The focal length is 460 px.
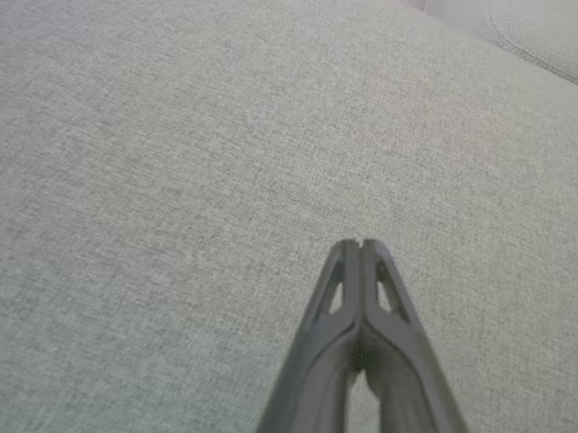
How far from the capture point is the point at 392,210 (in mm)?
196

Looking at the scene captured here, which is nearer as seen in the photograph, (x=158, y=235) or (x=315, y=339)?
(x=315, y=339)

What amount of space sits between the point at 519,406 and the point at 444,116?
0.538ft

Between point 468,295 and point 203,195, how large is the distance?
11.2cm

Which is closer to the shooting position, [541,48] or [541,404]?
[541,404]

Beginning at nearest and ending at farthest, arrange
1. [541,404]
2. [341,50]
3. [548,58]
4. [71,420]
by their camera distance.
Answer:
[71,420] < [541,404] < [341,50] < [548,58]

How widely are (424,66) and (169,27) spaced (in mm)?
158

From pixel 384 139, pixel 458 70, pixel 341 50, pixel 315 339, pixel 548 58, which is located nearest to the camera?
pixel 315 339

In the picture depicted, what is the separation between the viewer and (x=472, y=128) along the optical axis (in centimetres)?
25.4

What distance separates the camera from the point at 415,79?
27.6 centimetres

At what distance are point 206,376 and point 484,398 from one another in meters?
0.096

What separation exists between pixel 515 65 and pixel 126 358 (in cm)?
36.4

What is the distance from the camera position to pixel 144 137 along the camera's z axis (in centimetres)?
19.2

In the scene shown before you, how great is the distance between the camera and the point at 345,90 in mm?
246

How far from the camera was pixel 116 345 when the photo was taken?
5.63 inches

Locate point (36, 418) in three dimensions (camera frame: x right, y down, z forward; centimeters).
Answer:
(-6.6, 5.4, 12.9)

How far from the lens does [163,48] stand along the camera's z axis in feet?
0.762

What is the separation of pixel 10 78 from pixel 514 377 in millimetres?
230

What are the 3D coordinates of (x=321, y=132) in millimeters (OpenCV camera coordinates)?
(16, -40, 218)

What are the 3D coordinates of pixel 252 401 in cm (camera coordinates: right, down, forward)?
(-1.1, 5.6, 14.0)

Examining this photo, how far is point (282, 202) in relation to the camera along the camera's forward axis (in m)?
0.186

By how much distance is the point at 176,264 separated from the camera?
16.1 cm
